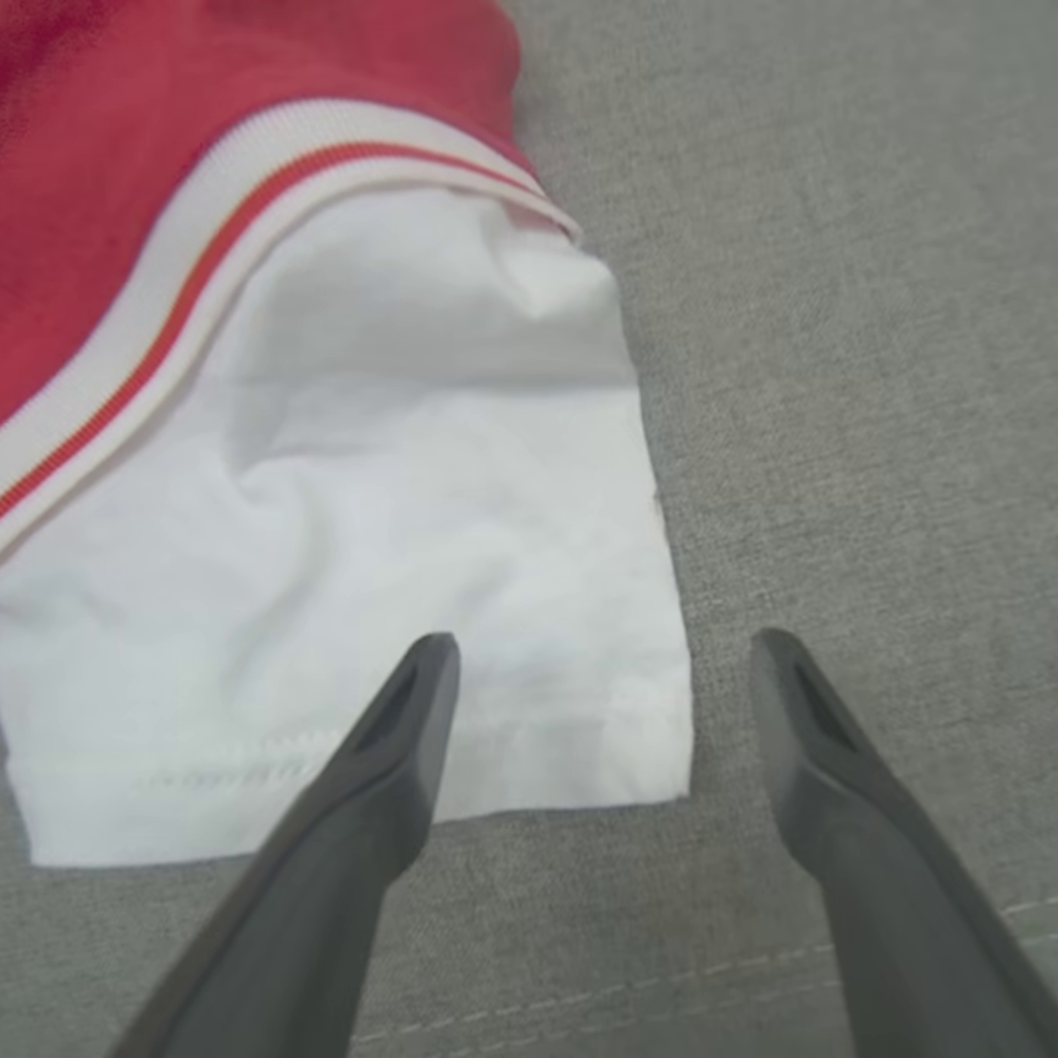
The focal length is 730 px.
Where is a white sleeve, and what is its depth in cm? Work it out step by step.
Position in the image: (360, 557)
Opposite edges: (3, 560), (654, 479)
Size in pixels = sqrt((654 - 3)^2 + (560 - 479)^2) = 656 px
Actual size ≈ 11.1 cm
Depth = focal length * actual size / size in pixels = 730 * 11.1 / 656 = 12.4 cm
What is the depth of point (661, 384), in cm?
12.9
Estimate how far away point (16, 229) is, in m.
0.12
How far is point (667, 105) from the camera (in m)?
0.14
